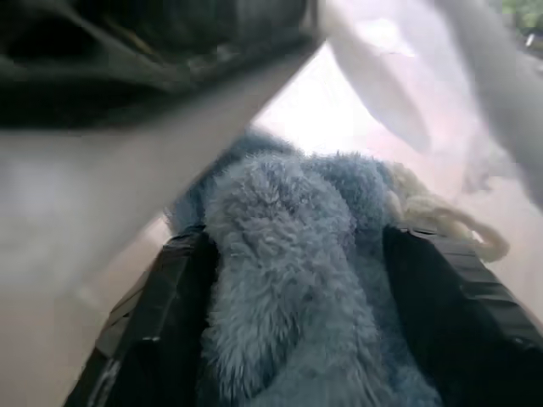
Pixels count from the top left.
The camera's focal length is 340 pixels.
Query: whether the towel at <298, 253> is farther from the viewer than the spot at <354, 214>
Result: No.
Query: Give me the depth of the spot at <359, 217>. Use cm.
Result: 9.3cm.
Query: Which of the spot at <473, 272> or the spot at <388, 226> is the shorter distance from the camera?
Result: The spot at <473, 272>.
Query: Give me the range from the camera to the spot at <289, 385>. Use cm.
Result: 6.4cm.
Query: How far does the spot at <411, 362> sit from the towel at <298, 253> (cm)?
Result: 3.3cm.
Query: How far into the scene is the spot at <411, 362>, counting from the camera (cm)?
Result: 7.0cm.
